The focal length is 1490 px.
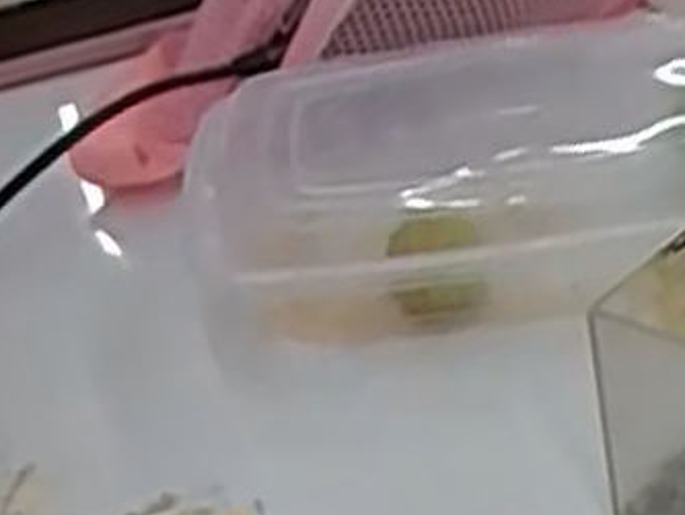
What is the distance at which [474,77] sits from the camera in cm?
53.7

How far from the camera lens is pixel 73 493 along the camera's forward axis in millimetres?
433

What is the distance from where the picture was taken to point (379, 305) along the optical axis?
46.5 centimetres

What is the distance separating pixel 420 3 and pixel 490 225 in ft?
0.580

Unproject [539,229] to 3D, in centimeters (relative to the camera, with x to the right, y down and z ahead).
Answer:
(6.0, -0.9, 45.0)

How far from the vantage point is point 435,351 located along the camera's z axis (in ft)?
1.521

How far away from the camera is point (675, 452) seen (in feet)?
1.240

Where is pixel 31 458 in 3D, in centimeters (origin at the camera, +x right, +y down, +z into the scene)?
(-9.2, 6.0, 45.8)

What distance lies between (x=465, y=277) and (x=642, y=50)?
0.119 m

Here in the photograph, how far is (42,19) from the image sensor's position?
27.92 inches

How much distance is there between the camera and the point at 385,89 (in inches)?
21.24

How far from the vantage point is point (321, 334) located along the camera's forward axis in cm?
47.2

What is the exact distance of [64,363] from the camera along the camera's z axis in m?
0.508

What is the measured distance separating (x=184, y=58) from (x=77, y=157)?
0.067 meters

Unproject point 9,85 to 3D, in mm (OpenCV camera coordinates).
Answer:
(-143, -74, 686)

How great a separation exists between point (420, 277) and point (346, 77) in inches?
4.39
